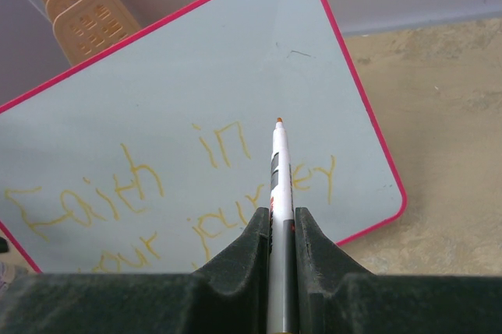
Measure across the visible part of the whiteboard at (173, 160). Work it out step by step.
Actual span: about 41.7 cm
Edges: (5, 231), (359, 83)
Span in pixels = sqrt((359 - 5)^2 + (231 - 83)^2) = 384 px
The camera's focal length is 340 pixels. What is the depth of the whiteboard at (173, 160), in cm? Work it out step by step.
Depth = focal length * actual span / span in pixels = 340 * 41.7 / 384 = 36.9 cm
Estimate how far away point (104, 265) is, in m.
0.39
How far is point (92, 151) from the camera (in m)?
0.35
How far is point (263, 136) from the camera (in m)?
0.36
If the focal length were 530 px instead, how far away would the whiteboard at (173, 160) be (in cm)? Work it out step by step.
Depth = focal length * actual span / span in pixels = 530 * 41.7 / 384 = 57.6 cm
